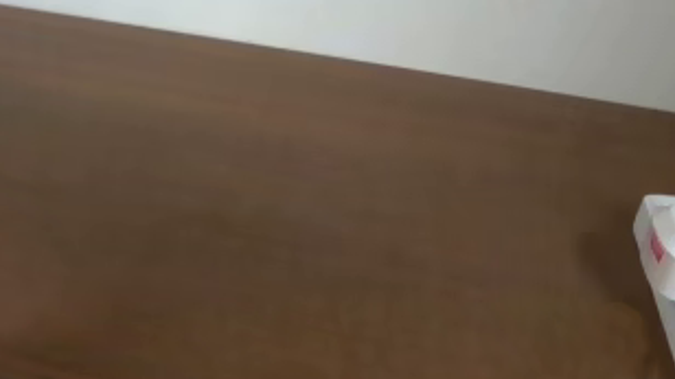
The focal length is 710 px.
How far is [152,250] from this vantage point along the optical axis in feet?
1.26

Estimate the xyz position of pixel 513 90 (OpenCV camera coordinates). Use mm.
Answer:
(153, -86, 613)

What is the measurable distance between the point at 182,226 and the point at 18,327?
10.5cm

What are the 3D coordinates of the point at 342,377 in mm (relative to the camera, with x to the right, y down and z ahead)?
(2, 84, 328)

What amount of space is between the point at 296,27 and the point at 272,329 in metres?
0.35

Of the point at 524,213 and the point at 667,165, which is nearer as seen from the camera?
the point at 524,213

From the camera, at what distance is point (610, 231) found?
0.45m

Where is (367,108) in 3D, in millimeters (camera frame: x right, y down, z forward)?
(23, -64, 554)

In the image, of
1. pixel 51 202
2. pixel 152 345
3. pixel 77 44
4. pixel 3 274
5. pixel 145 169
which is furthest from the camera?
pixel 77 44

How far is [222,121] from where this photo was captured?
1.680ft

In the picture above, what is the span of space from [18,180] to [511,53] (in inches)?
15.83

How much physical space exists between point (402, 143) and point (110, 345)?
262mm

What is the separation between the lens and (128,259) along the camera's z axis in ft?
1.24

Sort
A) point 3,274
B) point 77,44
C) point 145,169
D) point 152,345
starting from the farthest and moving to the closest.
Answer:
point 77,44 → point 145,169 → point 3,274 → point 152,345

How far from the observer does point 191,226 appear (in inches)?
16.05

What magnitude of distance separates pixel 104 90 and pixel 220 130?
102 millimetres

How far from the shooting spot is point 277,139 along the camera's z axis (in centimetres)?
50.0

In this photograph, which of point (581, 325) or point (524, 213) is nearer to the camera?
point (581, 325)

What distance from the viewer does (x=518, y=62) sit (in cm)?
61.1

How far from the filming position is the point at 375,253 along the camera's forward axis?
40.7 centimetres

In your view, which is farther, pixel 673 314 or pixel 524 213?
pixel 524 213

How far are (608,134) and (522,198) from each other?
14.0 centimetres

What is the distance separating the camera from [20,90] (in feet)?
1.69
